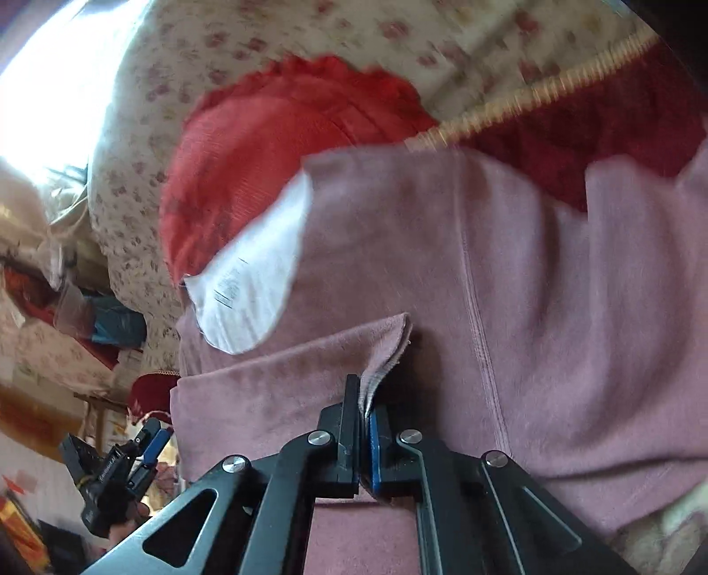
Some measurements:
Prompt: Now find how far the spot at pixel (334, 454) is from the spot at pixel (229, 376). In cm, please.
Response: 16.0 cm

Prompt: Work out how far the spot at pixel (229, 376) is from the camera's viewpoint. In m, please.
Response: 0.203 m

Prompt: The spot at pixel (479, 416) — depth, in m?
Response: 0.098 m

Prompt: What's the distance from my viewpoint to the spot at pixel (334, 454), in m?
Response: 0.076 m

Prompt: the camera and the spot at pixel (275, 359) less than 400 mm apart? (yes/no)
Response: yes

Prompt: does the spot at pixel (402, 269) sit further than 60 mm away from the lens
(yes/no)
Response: yes

